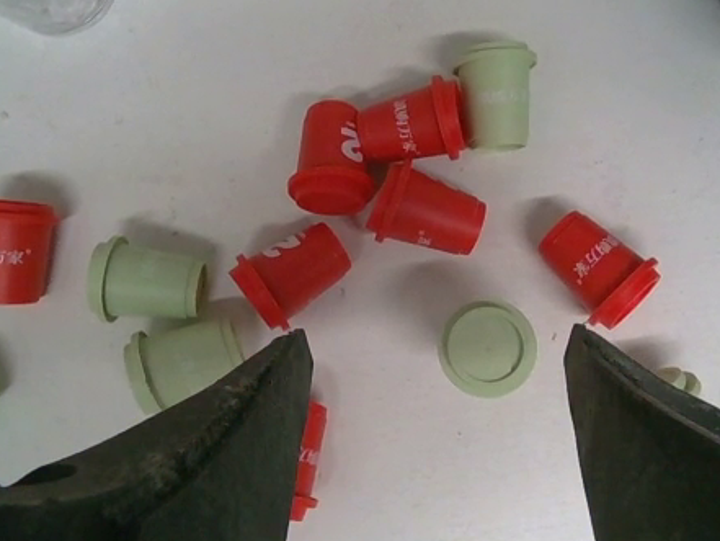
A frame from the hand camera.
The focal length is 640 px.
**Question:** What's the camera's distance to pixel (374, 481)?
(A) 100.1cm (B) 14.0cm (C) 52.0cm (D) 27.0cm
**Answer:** D

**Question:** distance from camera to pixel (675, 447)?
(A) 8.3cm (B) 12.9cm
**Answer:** A

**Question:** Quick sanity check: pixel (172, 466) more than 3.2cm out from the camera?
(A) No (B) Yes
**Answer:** B

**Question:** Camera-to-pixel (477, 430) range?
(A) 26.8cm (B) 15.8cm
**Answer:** A

